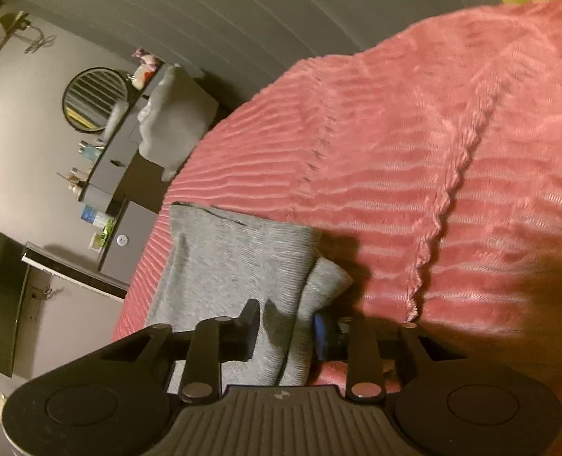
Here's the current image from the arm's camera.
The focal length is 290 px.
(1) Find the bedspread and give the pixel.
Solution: (x=432, y=152)
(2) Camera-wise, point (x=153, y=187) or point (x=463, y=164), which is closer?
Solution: point (x=463, y=164)
